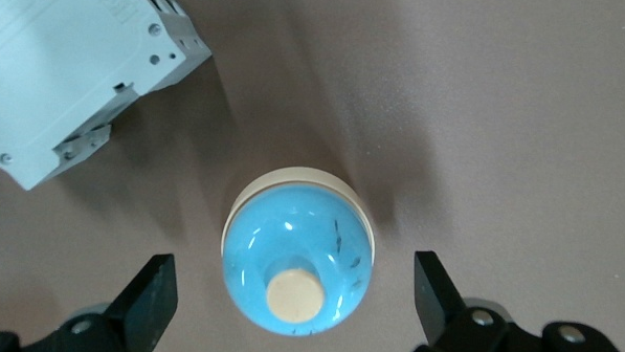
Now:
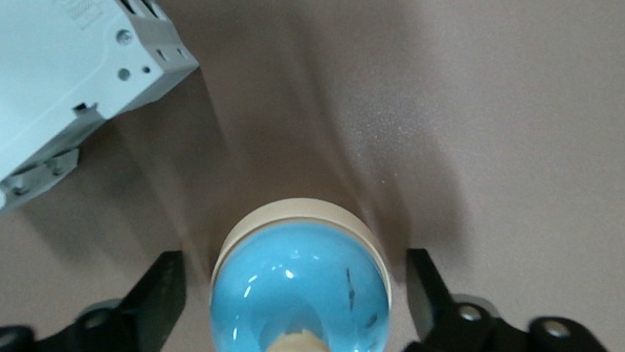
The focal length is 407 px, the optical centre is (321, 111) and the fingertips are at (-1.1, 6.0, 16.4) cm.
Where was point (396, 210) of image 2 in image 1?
[379, 176]
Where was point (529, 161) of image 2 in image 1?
[493, 136]
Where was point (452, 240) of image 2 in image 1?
[428, 203]
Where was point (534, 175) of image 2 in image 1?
[498, 147]
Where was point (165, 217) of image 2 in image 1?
[183, 183]
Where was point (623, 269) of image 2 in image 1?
[575, 229]
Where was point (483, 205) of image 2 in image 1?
[454, 173]
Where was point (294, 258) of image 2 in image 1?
[292, 214]
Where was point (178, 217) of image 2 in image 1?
[194, 183]
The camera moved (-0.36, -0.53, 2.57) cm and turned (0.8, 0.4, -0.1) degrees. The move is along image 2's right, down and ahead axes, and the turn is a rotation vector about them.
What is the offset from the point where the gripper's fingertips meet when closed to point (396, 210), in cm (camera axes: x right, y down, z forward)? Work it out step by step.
Match in image 1: (379, 176)
Lens distortion: small
With the camera's turn undone = (379, 176) rotated by (-0.8, -0.4, 0.1) degrees = (376, 182)
Parallax in y = 182 - 210 = -28 px
Pixels from centre = 182 - 111 = 71 px
Depth = (focal length · move down - pixels from centre · move ahead) / parallax = (407 · (-0.53) - 71 · 2.57) / (-28) = (-215.71 - 182.47) / (-28) = -398.18 / (-28) = 14.2 cm
Right of the camera = (x - centre x) · depth / focal length = (396 - 321) · 14.2 / 407 = 2.6 cm
Down from the camera = (y - centre y) · depth / focal length = (210 - 111) · 14.2 / 407 = 3.5 cm
From the fingertips = (right, down, depth) - fingertips = (2.6, 3.5, 14.2) - (-1.1, 6.0, 16.4) = (3.7, -2.5, -2.2) cm
Between the fingers? no
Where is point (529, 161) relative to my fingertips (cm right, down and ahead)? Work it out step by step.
Match in image 1: (493, 136)
Lens distortion: small
With the camera's turn undone = (493, 136) rotated by (-0.8, -0.4, 0.1) degrees = (490, 142)
Parallax in x = 490 - 529 = -39 px
Pixels from centre = 490 - 321 = 169 px
Depth = (focal length · move right - pixels from centre · move ahead) / parallax = (407 · (-0.36) - 169 · 2.57) / (-39) = (-146.52 - 434.33) / (-39) = -580.85 / (-39) = 14.9 cm
Right of the camera = (x - centre x) · depth / focal length = (529 - 321) · 14.9 / 407 = 7.6 cm
Down from the camera = (y - centre y) · depth / focal length = (161 - 111) · 14.9 / 407 = 1.8 cm
From the fingertips = (right, down, depth) - fingertips = (7.6, 1.8, 14.9) - (-1.1, 6.0, 16.4) = (8.7, -4.2, -1.5) cm
Between the fingers? no
